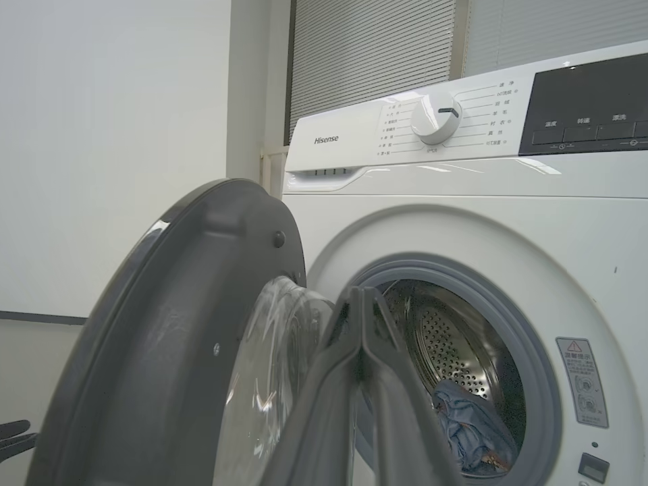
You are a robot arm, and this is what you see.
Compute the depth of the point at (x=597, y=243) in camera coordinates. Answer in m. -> 0.244
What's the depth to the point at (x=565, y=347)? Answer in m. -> 0.273
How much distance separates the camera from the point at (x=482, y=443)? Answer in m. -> 0.446
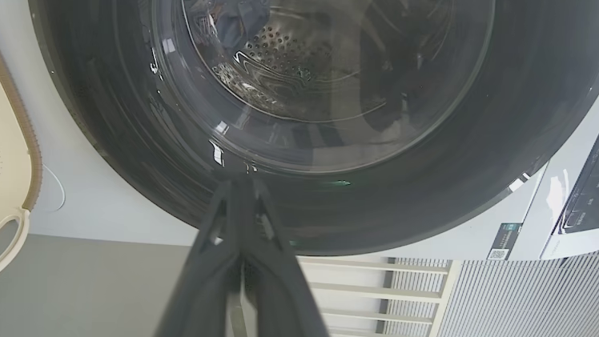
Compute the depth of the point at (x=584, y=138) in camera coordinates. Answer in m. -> 0.382
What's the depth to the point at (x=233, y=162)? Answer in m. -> 0.408
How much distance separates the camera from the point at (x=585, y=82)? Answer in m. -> 0.296
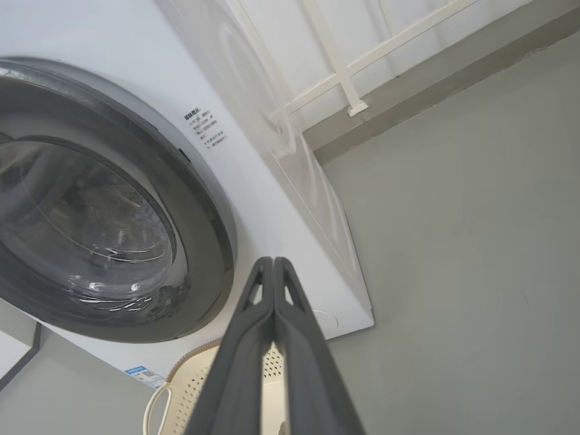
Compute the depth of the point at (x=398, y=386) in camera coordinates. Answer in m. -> 0.454
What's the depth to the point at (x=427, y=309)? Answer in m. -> 0.520
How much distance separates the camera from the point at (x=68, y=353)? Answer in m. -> 1.141
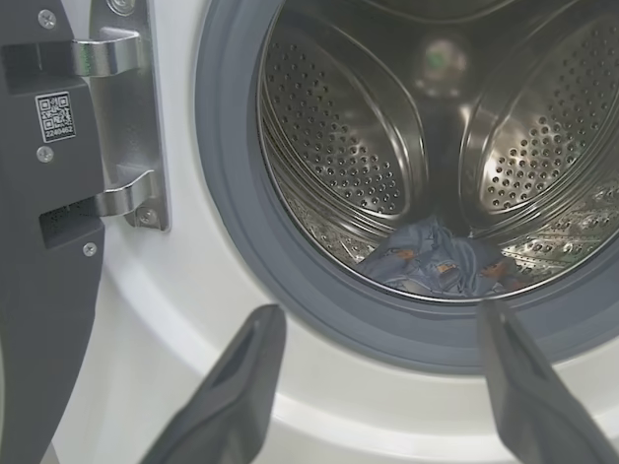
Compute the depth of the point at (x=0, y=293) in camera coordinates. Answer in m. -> 0.221
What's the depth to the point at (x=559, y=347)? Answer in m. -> 0.314
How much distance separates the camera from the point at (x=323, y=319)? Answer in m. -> 0.331
